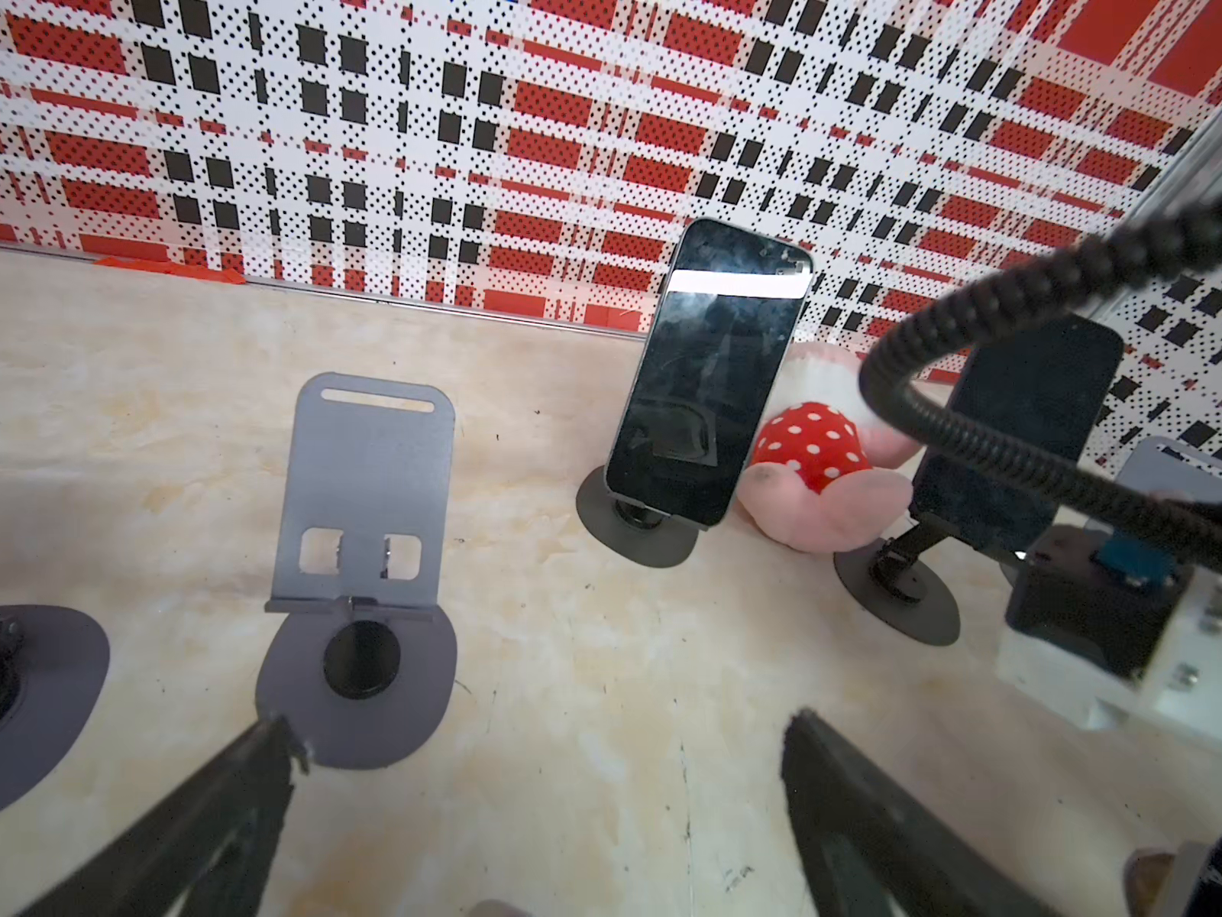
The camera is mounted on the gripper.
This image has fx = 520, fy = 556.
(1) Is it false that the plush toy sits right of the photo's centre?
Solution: no
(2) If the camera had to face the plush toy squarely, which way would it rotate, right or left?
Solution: right
